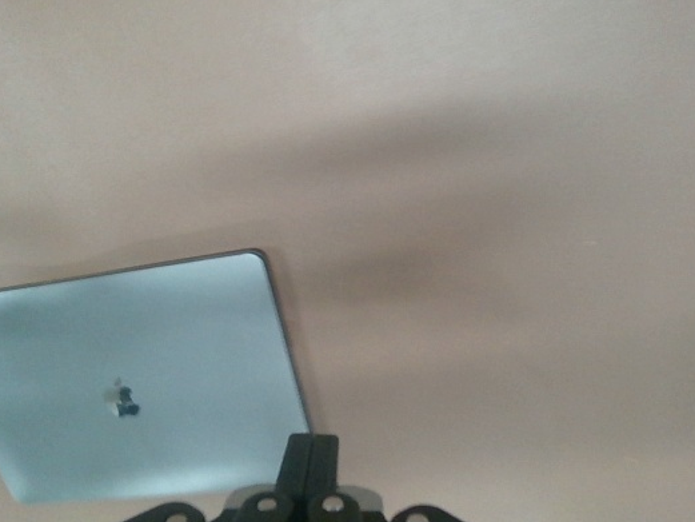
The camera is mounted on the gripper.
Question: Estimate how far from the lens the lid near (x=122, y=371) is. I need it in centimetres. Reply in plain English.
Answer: The lid near (x=122, y=371) sits 41.6 centimeters from the camera.

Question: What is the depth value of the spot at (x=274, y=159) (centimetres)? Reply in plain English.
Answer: The scene depth at the spot at (x=274, y=159) is 35.6 centimeters.

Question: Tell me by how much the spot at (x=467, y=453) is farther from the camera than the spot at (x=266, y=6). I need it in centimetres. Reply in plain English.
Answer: Subtracting the depth of the spot at (x=266, y=6) from that of the spot at (x=467, y=453) gives 9.4 centimeters.

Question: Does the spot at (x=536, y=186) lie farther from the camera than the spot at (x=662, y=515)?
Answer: No

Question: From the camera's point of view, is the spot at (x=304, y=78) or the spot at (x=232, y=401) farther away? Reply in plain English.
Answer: Between the spot at (x=304, y=78) and the spot at (x=232, y=401), the one that lies farther from the camera is the spot at (x=232, y=401).

